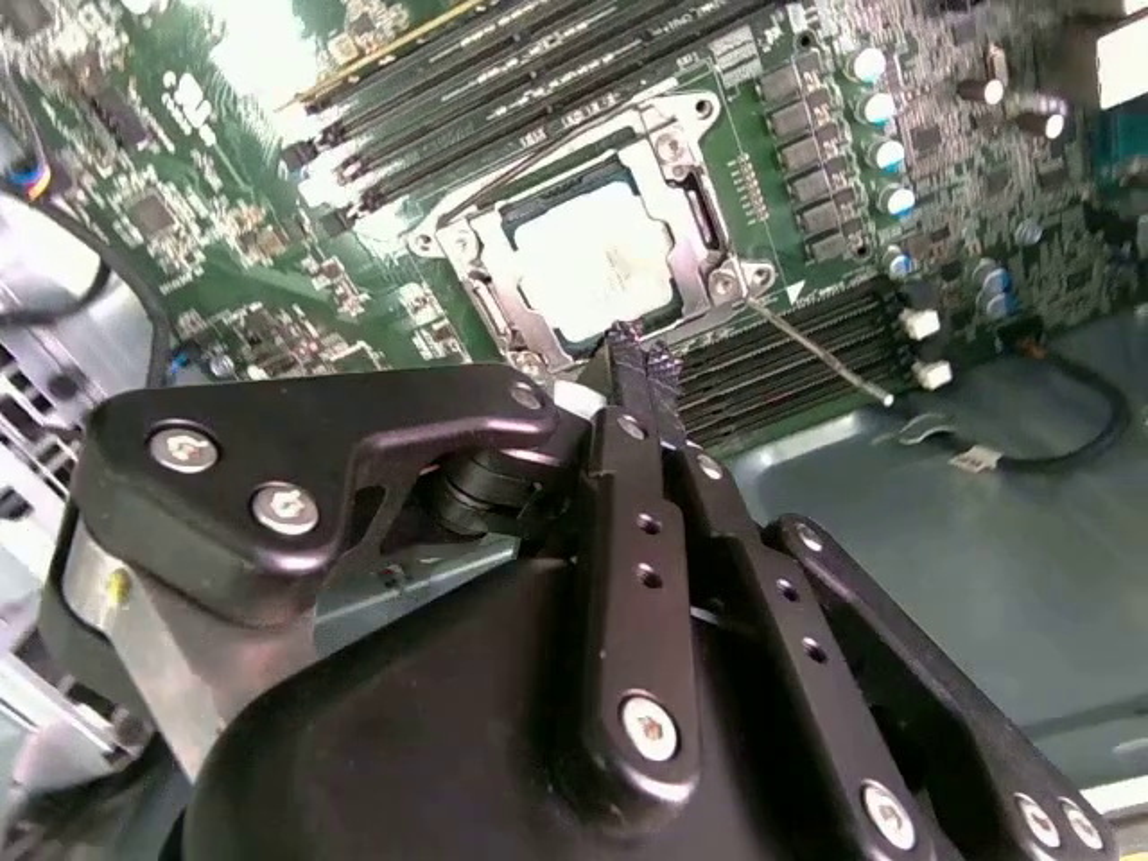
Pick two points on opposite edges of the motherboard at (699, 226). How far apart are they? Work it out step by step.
True size ≈ 31.8 cm
Opposite edges: (90, 226), (1100, 226)
Apparent size = 1100 − 90 = 1010 px
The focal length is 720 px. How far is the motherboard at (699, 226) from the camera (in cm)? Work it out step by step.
Depth = focal length × true size ÷ apparent size = 720 × 31.8 ÷ 1010 = 22.7 cm
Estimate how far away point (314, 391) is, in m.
0.09
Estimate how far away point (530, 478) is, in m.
0.11
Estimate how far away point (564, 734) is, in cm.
6.3
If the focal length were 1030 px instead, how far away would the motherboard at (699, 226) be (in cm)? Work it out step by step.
Depth = focal length × true size ÷ apparent size = 1030 × 31.8 ÷ 1010 = 32.4 cm
